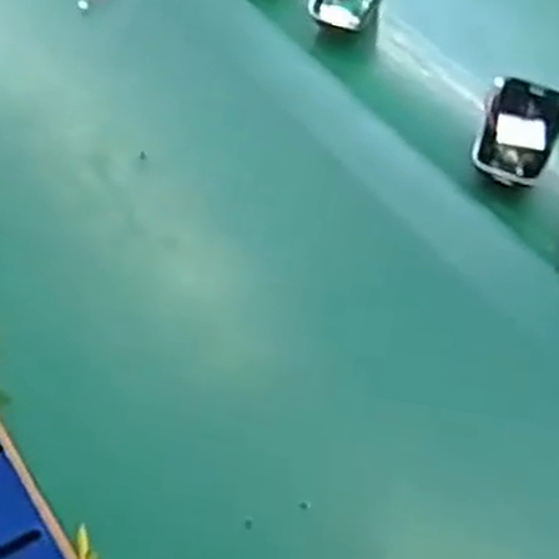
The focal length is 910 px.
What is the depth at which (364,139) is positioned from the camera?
0.609m

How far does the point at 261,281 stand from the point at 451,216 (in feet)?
0.424

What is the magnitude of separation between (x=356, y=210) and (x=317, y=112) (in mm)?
78

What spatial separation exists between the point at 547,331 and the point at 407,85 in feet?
0.690

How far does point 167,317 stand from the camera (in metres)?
0.608

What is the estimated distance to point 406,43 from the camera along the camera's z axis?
67.3 cm

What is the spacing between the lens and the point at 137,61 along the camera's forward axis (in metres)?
0.624

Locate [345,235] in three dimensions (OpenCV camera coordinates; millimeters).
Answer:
(42, -29, 588)

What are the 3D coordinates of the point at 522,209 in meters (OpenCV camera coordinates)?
(0.149, -0.044, 0.566)

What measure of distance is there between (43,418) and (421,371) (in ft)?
0.802

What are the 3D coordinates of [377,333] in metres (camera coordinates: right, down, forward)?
(0.061, 0.033, 0.574)

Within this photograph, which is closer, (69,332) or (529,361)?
(529,361)

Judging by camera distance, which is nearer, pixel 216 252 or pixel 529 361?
pixel 529 361

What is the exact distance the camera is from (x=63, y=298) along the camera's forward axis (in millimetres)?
602

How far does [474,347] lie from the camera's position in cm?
54.2

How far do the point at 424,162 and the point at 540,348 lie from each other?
14.7cm

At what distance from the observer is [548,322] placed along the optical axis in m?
0.516

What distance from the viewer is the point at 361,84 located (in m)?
0.633

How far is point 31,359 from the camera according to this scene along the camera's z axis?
59.4 centimetres

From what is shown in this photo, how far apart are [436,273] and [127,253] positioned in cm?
20.4

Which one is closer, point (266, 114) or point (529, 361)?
point (529, 361)
